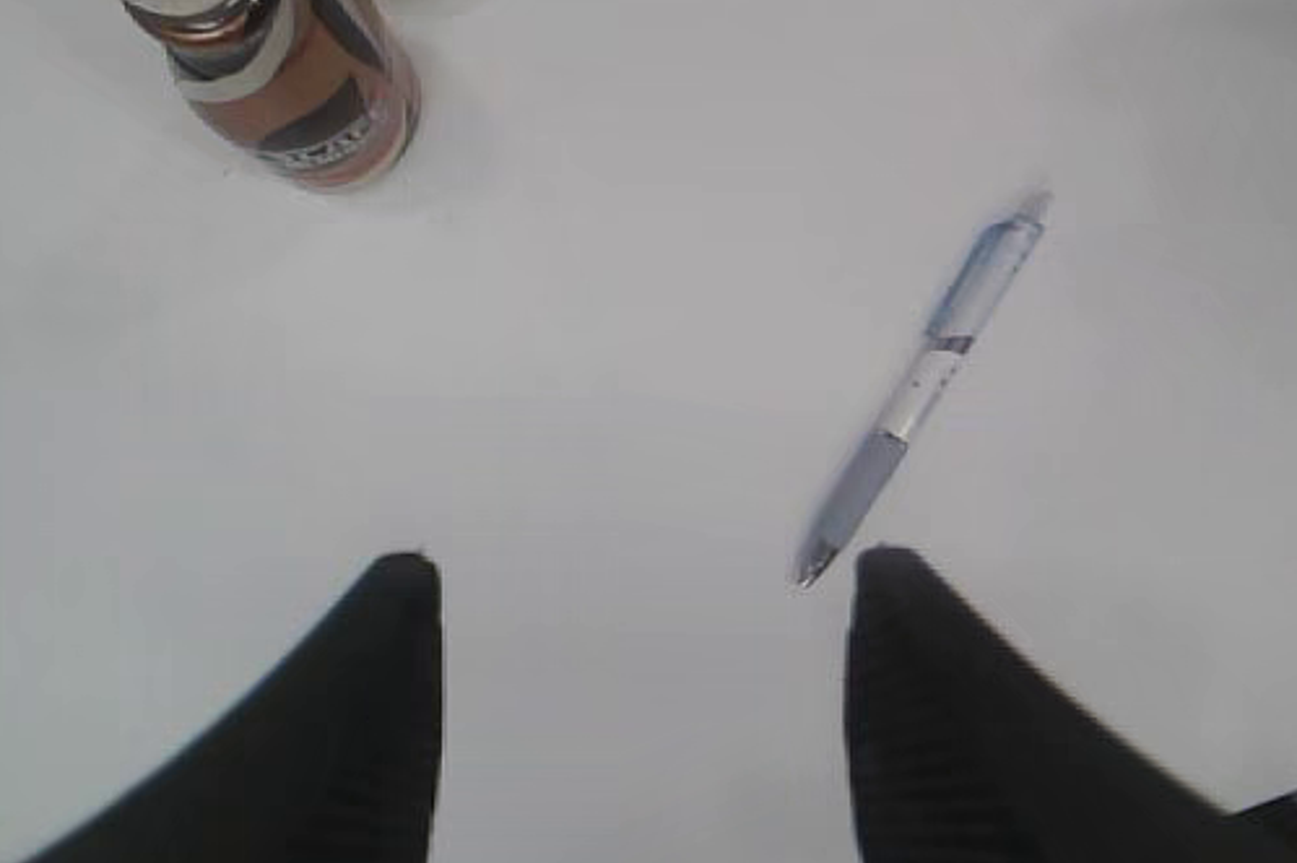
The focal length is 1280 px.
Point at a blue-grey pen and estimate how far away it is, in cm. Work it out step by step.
Location: (1009, 243)
Endpoints: (796, 582), (1036, 195)
Size in pixels = √((1036 − 796)² + (582 − 195)²) = 455 px
Real size ≈ 14.8 cm
Distance = focal length × real size / size in pixels = 1280 × 14.8 / 455 = 41.6 cm
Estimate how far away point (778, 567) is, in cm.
41.2
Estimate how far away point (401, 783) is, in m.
0.102
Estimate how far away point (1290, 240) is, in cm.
41.9
